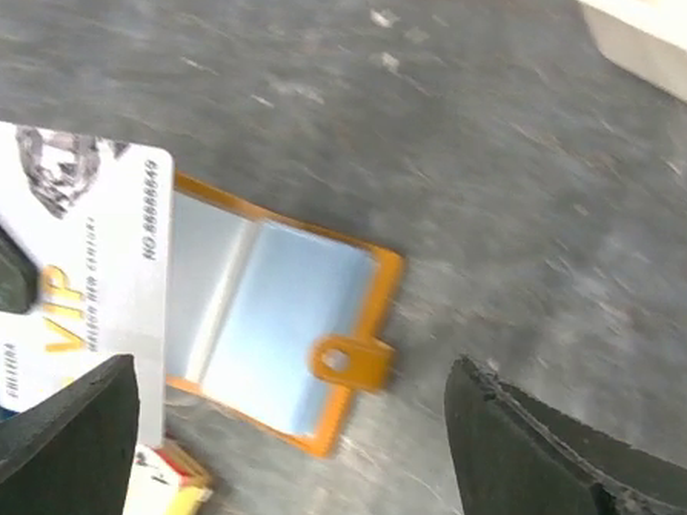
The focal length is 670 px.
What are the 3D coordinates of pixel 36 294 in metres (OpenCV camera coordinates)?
(-0.082, 0.010, 0.171)

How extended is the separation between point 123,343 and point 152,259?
2.6 centimetres

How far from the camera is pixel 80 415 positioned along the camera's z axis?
10.4cm

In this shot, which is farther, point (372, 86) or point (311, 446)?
point (372, 86)

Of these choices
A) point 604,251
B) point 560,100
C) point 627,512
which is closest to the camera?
point 627,512

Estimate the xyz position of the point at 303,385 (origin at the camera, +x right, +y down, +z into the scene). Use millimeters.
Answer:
(-19, 61, 313)

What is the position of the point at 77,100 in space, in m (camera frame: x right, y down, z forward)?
(-0.176, -0.103, 0.432)

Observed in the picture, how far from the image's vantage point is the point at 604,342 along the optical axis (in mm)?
274

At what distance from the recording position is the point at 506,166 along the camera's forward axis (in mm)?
306

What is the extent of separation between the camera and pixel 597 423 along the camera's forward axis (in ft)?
0.883

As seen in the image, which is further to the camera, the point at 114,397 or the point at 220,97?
the point at 220,97

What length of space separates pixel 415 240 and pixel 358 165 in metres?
0.051

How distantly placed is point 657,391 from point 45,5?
45.5cm

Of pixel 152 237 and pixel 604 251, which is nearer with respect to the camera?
pixel 152 237

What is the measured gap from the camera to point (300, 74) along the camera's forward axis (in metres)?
0.362

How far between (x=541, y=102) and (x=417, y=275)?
0.310ft

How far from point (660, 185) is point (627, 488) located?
0.229m

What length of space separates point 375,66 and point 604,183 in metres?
0.127

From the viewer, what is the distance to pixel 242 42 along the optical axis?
384 mm

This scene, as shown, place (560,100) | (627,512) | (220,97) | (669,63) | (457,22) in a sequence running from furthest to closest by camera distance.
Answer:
(220,97) → (457,22) → (560,100) → (669,63) → (627,512)

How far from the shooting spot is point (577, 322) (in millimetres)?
280

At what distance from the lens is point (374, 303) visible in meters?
0.312

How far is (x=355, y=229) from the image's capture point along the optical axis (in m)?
0.330
